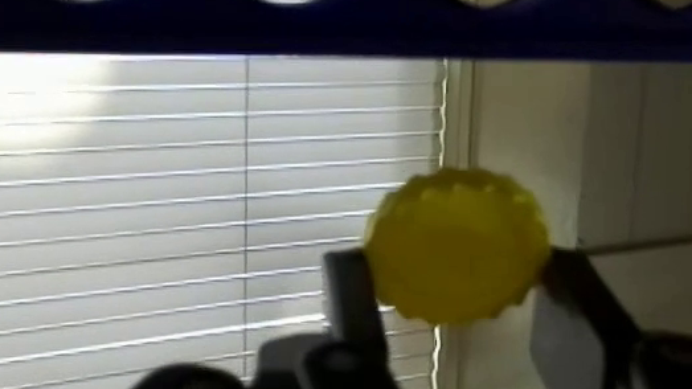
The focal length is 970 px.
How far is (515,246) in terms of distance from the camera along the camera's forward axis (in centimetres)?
17.1

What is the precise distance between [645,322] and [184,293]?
0.447 meters

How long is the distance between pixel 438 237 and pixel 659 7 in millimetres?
56

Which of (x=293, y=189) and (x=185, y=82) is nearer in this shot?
(x=185, y=82)

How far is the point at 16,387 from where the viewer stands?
67.6cm

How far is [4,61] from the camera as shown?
63.0cm

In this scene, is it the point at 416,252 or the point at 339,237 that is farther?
the point at 339,237

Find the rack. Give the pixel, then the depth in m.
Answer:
(173,29), 0.164 m

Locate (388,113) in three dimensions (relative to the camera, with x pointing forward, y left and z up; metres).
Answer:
(0.780, -0.033, 0.065)

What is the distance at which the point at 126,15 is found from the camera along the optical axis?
6.38 inches

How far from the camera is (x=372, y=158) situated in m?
0.782

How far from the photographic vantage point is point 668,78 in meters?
0.887

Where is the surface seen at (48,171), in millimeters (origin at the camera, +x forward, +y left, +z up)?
(658, 206, 16)

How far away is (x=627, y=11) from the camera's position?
17.4 cm

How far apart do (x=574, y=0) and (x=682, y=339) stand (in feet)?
0.219

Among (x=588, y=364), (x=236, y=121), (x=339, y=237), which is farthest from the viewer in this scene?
(x=339, y=237)

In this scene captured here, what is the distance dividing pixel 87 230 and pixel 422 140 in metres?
0.284

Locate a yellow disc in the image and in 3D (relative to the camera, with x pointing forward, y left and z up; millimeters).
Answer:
(458, 241), at (171, -19, -8)

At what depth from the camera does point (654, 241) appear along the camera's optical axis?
911 mm
